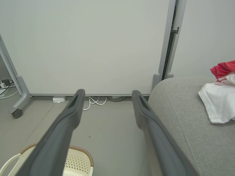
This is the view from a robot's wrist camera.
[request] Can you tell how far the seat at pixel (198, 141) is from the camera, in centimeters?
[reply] 24.8 cm
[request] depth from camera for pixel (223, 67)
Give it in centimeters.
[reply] 32.7 cm
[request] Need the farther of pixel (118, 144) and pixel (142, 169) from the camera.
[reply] pixel (118, 144)
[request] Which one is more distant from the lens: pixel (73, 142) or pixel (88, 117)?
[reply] pixel (88, 117)
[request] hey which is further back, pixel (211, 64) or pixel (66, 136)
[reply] pixel (211, 64)
